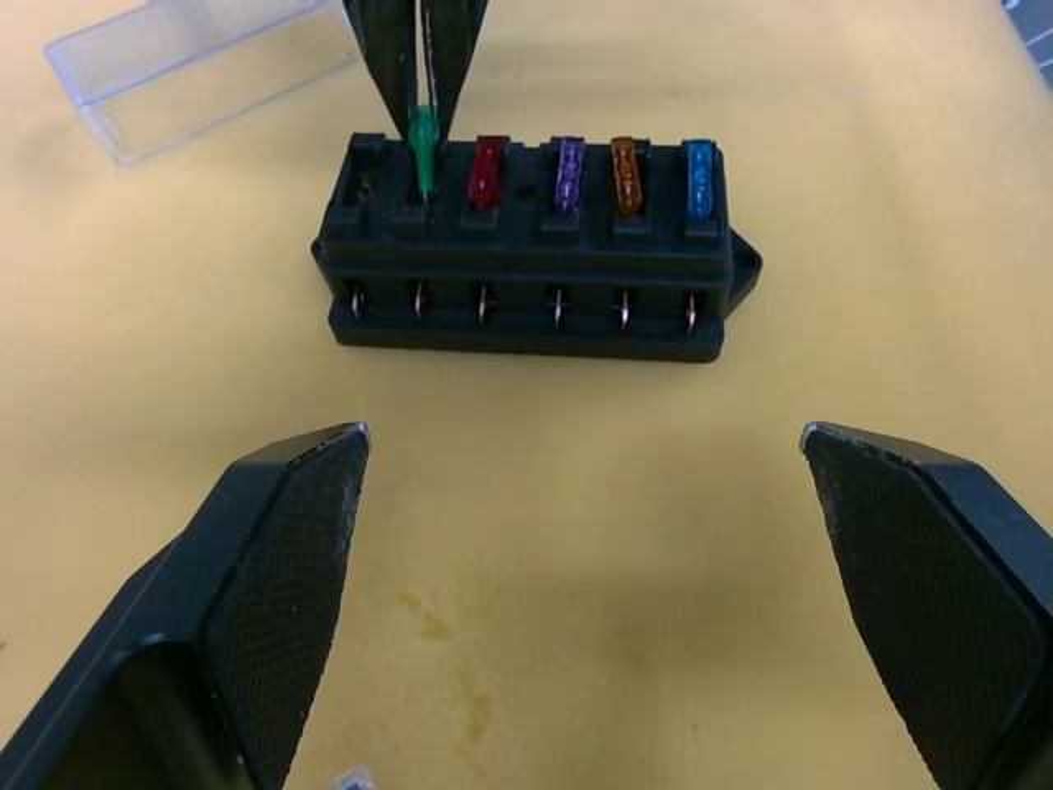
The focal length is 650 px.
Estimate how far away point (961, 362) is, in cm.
14.6
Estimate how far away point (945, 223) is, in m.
0.168
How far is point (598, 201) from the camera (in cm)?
14.7
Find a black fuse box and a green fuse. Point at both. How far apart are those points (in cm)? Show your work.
Black fuse box: pixel (520, 278), depth ≈ 14.5 cm
Green fuse: pixel (422, 127), depth ≈ 14.3 cm
Offset in the image plane ≈ 4.0 cm
Depth offset = 14.5 - 14.3 = 0.2 cm
Distance = sqrt(offset in the image plane^2 + depth offset^2) = sqrt(4.0^2 + 0.2^2) = 4.0 cm
